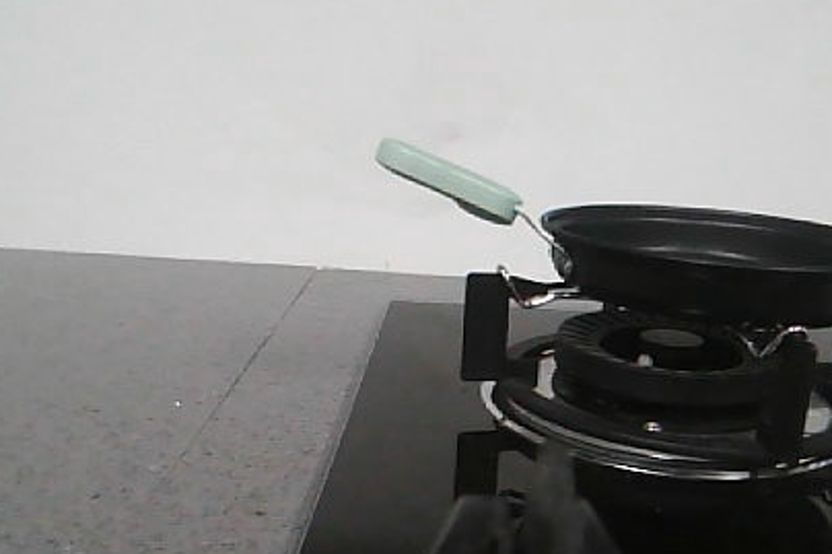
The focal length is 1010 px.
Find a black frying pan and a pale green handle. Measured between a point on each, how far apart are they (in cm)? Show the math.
Black frying pan: at (725, 266), depth ≈ 38.6 cm
Pale green handle: at (482, 198), depth ≈ 42.1 cm
Gap across the image ≈ 10.0 cm
Depth gap = 42.1 − 38.6 = 3.5 cm
Total distance = √(gap across the image² + depth gap²) = √(10.0² + 3.5²) = 10.6 cm
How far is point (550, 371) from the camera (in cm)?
48.4
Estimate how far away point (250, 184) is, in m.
0.713
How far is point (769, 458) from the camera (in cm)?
40.5
